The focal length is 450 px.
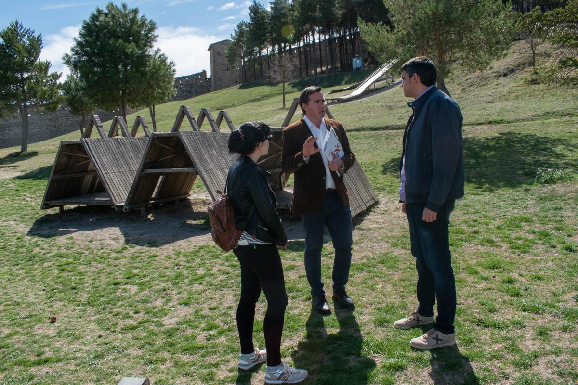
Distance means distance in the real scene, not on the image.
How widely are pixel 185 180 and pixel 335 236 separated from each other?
6546 mm

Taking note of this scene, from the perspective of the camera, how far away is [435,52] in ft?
49.9

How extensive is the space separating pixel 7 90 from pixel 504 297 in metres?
26.3

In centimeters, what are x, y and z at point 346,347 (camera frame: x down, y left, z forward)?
(120, -44, 347)

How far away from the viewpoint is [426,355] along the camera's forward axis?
3.23 m

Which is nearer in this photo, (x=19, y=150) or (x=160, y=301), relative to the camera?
(x=160, y=301)

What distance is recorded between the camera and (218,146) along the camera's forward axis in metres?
8.66

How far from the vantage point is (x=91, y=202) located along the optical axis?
9.53 meters

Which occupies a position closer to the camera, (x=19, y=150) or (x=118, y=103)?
(x=118, y=103)

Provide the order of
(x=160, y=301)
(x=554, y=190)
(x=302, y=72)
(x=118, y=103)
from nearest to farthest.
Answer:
(x=160, y=301)
(x=554, y=190)
(x=118, y=103)
(x=302, y=72)

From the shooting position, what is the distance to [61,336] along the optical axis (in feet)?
13.6

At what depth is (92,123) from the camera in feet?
35.6

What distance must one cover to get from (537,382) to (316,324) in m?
1.74

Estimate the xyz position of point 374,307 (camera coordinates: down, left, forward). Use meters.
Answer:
(1.08, -0.80, 4.19)

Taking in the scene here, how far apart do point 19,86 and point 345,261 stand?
25.8 m

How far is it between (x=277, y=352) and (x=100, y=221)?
7.20 metres

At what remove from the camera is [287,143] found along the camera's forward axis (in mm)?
4180

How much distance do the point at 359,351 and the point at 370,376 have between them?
0.34 meters

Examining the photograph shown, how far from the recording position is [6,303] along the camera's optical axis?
505cm

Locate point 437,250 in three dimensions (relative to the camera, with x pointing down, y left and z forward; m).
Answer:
(0.41, -1.06, 3.20)

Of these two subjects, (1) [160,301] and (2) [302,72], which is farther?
(2) [302,72]

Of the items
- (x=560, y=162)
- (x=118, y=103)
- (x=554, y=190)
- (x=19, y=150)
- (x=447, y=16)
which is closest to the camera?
(x=554, y=190)

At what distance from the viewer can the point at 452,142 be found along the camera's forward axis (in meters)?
3.01
